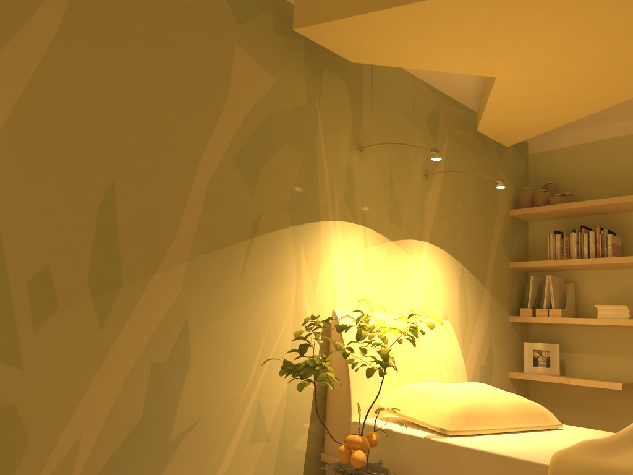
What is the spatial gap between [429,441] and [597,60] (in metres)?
1.96

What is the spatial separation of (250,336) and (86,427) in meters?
0.76

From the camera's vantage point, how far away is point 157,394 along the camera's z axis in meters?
2.12

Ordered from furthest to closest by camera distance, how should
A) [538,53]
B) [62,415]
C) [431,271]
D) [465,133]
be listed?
[465,133] → [431,271] → [538,53] → [62,415]

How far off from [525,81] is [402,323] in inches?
57.3

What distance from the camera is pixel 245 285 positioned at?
8.00ft

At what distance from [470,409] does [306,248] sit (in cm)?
105

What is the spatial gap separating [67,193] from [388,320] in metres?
1.75

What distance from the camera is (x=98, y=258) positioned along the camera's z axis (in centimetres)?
200

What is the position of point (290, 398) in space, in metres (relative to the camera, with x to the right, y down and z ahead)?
(-0.12, 0.75, 2.56)

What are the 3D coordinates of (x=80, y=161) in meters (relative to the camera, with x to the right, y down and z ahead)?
(-0.86, -0.27, 1.98)

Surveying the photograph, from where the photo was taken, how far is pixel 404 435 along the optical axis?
7.54ft

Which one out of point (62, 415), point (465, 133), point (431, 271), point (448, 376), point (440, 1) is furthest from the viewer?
point (465, 133)

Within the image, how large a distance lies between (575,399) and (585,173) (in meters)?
1.65

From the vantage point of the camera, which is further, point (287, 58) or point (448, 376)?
point (448, 376)

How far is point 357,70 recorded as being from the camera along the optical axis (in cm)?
308

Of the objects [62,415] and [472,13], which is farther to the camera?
[472,13]

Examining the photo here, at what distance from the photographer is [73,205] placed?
1.95 meters

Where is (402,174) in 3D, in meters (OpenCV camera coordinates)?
(0.51, -0.38, 3.29)

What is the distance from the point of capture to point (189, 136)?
2304 mm

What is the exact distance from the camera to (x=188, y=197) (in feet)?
7.47

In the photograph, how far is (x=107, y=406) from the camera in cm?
198

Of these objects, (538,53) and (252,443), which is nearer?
(252,443)
